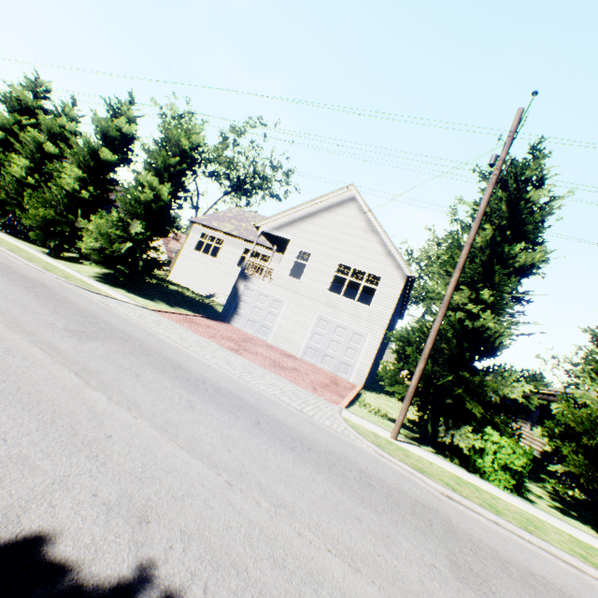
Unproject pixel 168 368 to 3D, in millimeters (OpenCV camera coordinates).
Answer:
(-2965, 1583, 6801)

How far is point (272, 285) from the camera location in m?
19.5

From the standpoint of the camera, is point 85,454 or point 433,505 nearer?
point 85,454

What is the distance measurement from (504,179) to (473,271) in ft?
14.3

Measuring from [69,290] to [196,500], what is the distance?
422 inches

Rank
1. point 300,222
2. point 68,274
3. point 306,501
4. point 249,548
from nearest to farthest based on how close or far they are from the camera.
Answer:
point 249,548
point 306,501
point 68,274
point 300,222

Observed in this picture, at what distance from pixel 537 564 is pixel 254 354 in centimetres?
1096

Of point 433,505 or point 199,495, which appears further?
point 433,505

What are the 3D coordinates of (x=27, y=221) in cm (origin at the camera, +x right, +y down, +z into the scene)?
(-1674, -475, 1844)

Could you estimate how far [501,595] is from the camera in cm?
373

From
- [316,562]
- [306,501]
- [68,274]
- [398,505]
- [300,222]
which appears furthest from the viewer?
[300,222]

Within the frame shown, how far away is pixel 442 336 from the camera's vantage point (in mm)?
10922

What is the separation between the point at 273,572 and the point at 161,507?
1.15 m

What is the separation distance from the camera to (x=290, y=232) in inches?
786

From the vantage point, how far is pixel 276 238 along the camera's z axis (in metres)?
21.1

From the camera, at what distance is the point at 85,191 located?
18.7m

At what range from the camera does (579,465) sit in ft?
29.8

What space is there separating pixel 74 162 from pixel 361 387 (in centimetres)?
2221

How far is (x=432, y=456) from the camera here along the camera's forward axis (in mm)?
9242

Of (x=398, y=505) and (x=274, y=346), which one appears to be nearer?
(x=398, y=505)

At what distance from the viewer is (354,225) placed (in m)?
18.8

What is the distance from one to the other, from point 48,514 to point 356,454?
565cm

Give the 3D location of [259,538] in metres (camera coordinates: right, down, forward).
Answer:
(-0.39, 2.32, 2.90)
